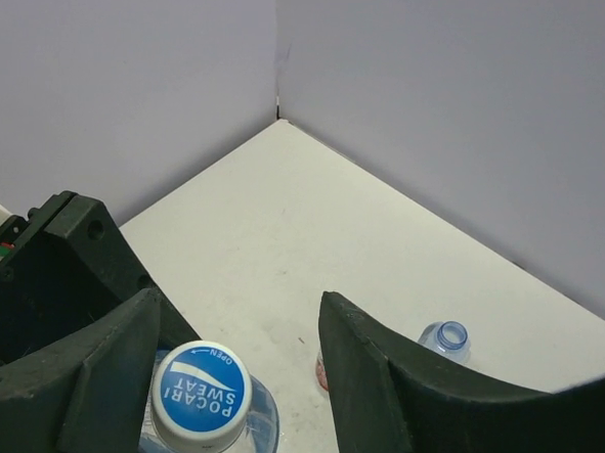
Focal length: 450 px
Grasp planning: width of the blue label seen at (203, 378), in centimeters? 2.4 centimeters
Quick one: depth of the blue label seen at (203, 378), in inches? 5.2 inches
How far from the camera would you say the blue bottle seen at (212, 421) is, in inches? 4.9 inches
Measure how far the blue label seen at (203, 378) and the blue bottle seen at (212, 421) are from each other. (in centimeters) 1.2 centimeters
